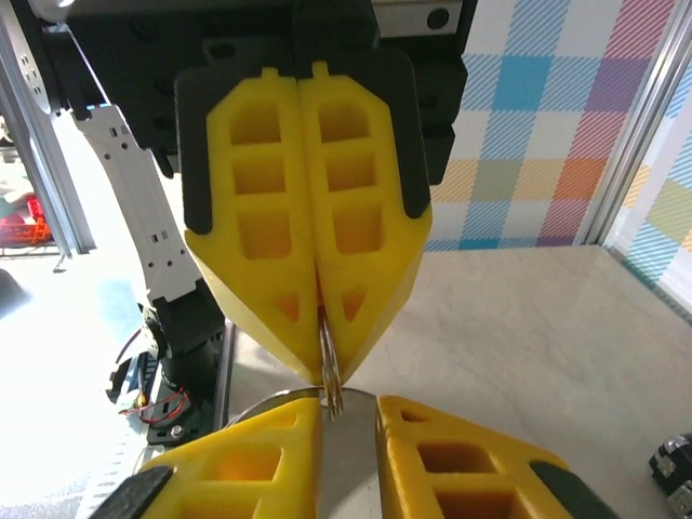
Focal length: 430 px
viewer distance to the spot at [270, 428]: 8 centimeters
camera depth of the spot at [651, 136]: 76 centimeters
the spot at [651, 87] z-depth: 72 centimeters
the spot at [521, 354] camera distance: 60 centimeters
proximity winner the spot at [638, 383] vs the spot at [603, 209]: the spot at [638, 383]
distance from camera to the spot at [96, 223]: 75 centimeters
